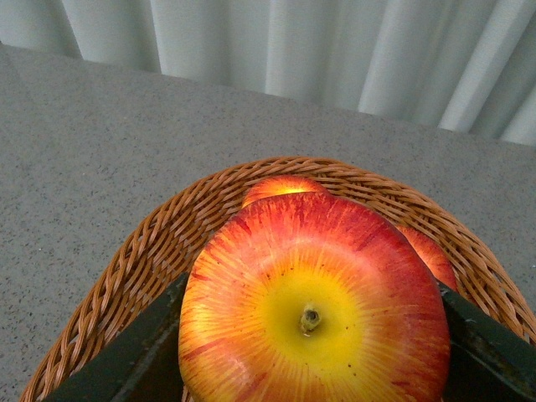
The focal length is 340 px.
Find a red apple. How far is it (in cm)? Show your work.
Pixel: (286, 183)
Edges: (246, 193), (315, 181)
Size in the image = sqrt((315 - 246)**2 + (193 - 181)**2) = 70 px
True size ~ 4.9 cm
Distance = focal length * true size / size in the image = 340 * 4.9 / 70 = 23.8 cm
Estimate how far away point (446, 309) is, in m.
0.077
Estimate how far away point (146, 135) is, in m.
0.403
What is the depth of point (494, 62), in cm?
37.6
